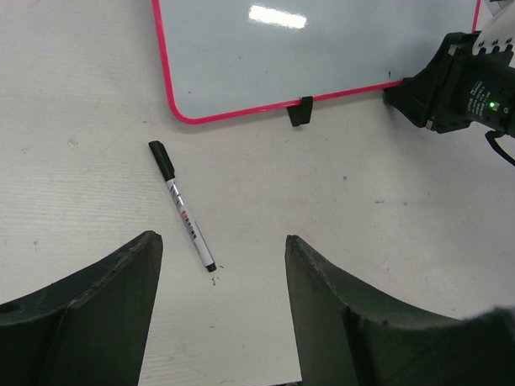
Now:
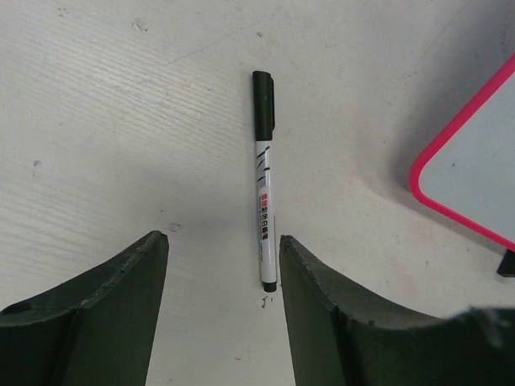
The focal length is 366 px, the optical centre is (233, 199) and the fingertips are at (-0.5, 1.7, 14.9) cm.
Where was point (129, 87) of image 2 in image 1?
[78, 178]
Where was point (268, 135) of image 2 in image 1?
[172, 175]
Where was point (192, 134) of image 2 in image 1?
[125, 192]
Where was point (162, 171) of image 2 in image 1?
[115, 220]
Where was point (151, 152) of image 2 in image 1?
[103, 211]
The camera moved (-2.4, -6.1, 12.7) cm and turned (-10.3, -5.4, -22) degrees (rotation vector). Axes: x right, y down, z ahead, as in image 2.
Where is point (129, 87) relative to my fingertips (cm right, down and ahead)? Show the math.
In image 1: (78, 178)
Lens distortion: small
Without the rotation = (78, 178) rotated by (10.3, 5.4, 22) degrees = (143, 63)
Parallax in y = 63 − 87 = -24 px
Pixels from centre = 63 − 199 = -136 px
Depth = (focal length × move down − pixels from centre × move ahead) / parallax = (366 × (-6.1) − (-136) × 12.7) / (-24) = (-2232.6 − (-1727.2)) / (-24) = -505.4 / (-24) = 21.1 cm
Right of the camera = (x − centre x) × depth / focal length = (129 − 233) × 21.1 / 366 = -6.0 cm
Down from the camera = (y − centre y) × depth / focal length = (87 − 199) × 21.1 / 366 = -6.5 cm
Offset = (right, down, depth) − fingertips = (-6.0, -6.5, 21.1) − (-0.5, 1.7, 14.9) = (-5.5, -8.2, 6.2) cm
Would closing now pinch that exact spot? no
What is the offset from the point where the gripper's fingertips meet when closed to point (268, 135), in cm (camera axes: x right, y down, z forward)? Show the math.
In image 1: (172, 175)
Lens distortion: small
Without the rotation = (172, 175) rotated by (10.3, 5.4, 22) degrees = (231, 94)
Parallax in y = 94 − 135 = -41 px
Pixels from centre = 94 − 199 = -105 px
Depth = (focal length × move down − pixels from centre × move ahead) / parallax = (366 × (-6.1) − (-105) × 12.7) / (-41) = (-2232.6 − (-1333.5)) / (-41) = -899.1 / (-41) = 21.9 cm
Right of the camera = (x − centre x) × depth / focal length = (268 − 233) × 21.9 / 366 = 2.1 cm
Down from the camera = (y − centre y) × depth / focal length = (135 − 199) × 21.9 / 366 = -3.8 cm
Offset = (right, down, depth) − fingertips = (2.1, -3.8, 21.9) − (-0.5, 1.7, 14.9) = (2.6, -5.5, 7.0) cm
Would closing now pinch that exact spot? no
